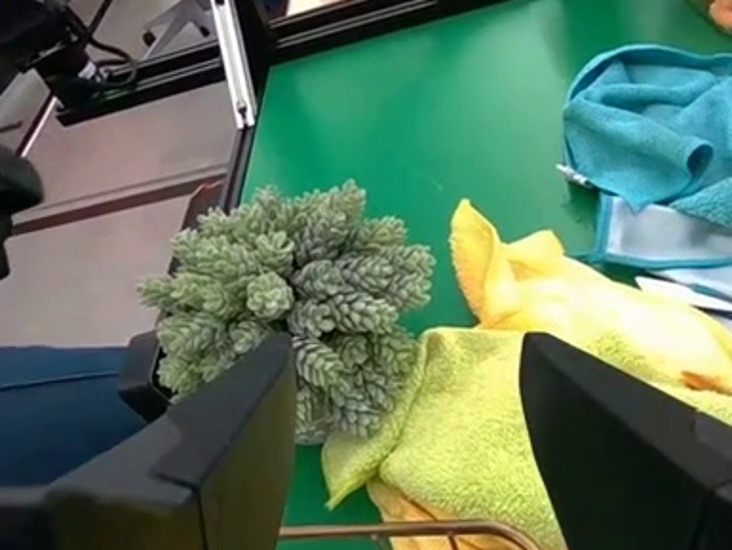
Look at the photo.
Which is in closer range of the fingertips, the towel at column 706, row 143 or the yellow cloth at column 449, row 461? Of the two candidates, the towel at column 706, row 143 and the yellow cloth at column 449, row 461, the one nearest the TCP is the yellow cloth.
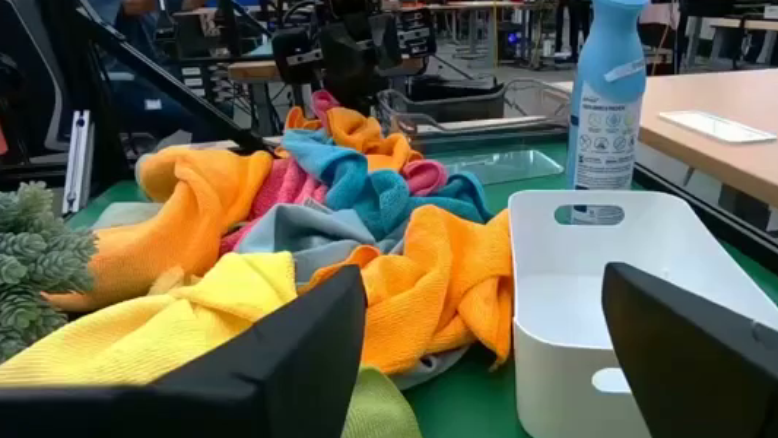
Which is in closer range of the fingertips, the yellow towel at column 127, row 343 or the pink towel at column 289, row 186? Of the two candidates, the yellow towel at column 127, row 343 and the pink towel at column 289, row 186, the one nearest the TCP is the yellow towel.
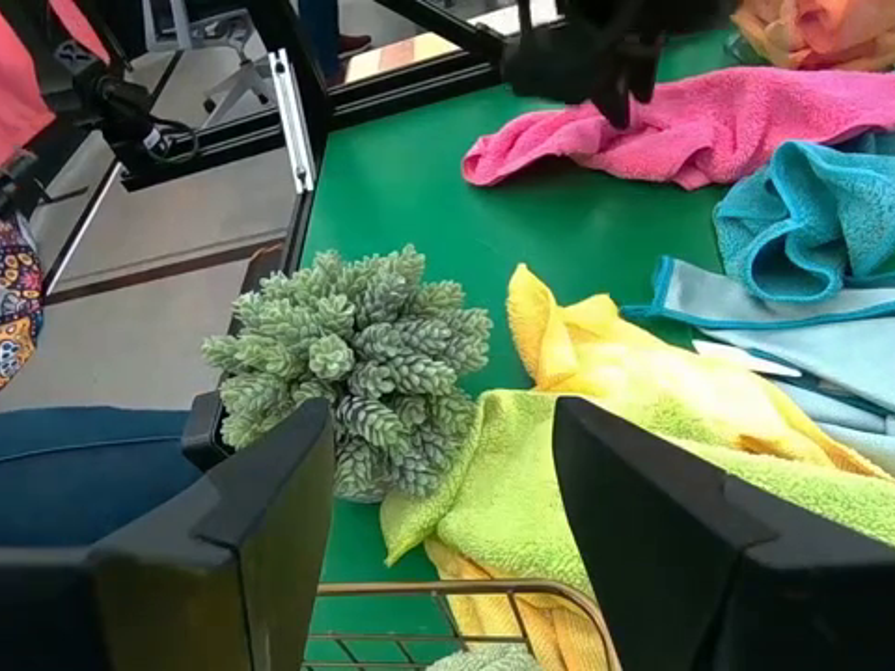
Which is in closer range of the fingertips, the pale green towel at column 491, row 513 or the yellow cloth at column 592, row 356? Of the two candidates, the pale green towel at column 491, row 513 and the yellow cloth at column 592, row 356, the one nearest the TCP is the pale green towel.
